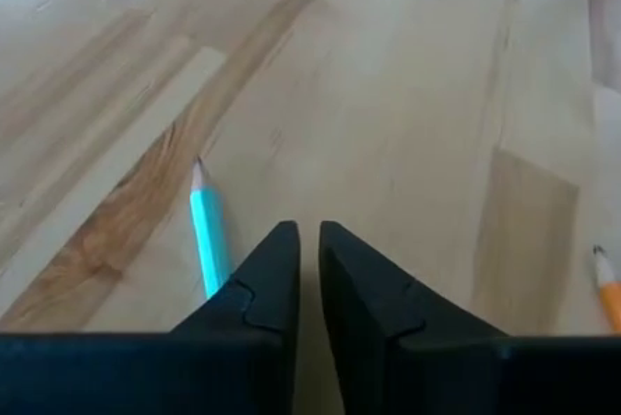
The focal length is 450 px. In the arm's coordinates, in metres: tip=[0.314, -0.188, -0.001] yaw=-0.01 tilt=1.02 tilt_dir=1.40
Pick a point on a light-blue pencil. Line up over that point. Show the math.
Light-blue pencil: at (204, 227)
Where the gripper would land: (306, 254)
Gap right in the image ≈ -0.026 m
Gap up in the image ≈ 0.003 m
Image right, in the arm's axes = (cos(yaw), sin(yaw)) = (cos(-0.01), sin(-0.01)) = (1.000, -0.010)
Image up, in the arm's axes = (-sin(yaw), cos(yaw)) = (0.010, 1.000)
Move = gap right × image right + gap up × image up = -0.026 × (1.000, -0.010) + 0.003 × (0.010, 1.000) = (-0.026, 0.003) m
Target = tip + move = (0.314, -0.188) + (-0.026, 0.003) = (0.288, -0.185) m
Length of the move = √((-0.026)² + 0.003²) = 0.026 m
Lined up already (within 0.02 m)? 0.026 ≥ 0.02, so no
